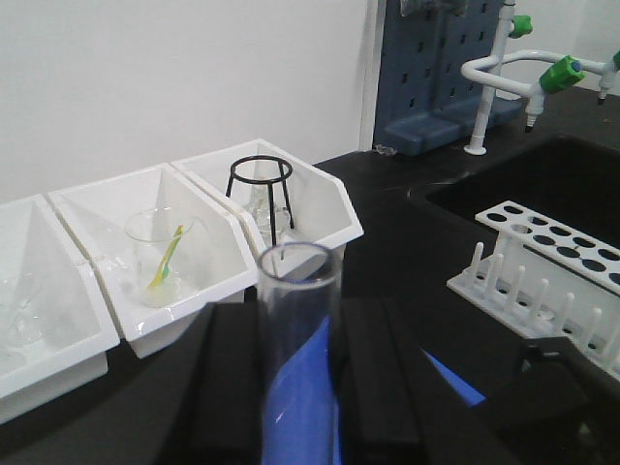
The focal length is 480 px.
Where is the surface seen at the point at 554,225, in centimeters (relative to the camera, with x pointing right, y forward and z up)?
(30.1, 56.8, -2.1)

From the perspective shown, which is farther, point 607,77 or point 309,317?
point 607,77

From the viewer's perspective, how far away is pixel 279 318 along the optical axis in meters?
0.10

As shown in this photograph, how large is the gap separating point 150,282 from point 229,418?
521 millimetres

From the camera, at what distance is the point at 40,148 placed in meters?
0.61

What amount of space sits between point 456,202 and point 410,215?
0.567 feet

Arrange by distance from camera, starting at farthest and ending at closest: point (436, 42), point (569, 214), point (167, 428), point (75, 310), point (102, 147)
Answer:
point (569, 214)
point (436, 42)
point (102, 147)
point (75, 310)
point (167, 428)

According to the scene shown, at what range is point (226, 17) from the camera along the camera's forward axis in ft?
2.28

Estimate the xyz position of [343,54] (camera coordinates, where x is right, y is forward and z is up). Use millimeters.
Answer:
(78, 863, 277)

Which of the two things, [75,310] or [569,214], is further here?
[569,214]

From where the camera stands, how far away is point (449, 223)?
75.0 centimetres

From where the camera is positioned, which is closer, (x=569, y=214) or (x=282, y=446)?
(x=282, y=446)

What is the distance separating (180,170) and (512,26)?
65.4cm

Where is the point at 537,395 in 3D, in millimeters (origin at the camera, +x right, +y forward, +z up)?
(112, 226, -89)

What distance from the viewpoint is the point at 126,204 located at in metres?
0.64

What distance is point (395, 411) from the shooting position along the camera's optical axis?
8.2 centimetres

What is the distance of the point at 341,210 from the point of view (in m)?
0.62

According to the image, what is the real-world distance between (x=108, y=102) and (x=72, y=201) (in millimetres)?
144

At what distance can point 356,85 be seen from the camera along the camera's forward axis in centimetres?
91.6

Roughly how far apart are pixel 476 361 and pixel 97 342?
0.38 metres

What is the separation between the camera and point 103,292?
0.46 m

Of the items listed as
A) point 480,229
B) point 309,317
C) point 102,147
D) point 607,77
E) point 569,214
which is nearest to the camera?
point 309,317

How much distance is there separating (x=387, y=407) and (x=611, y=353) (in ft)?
1.72
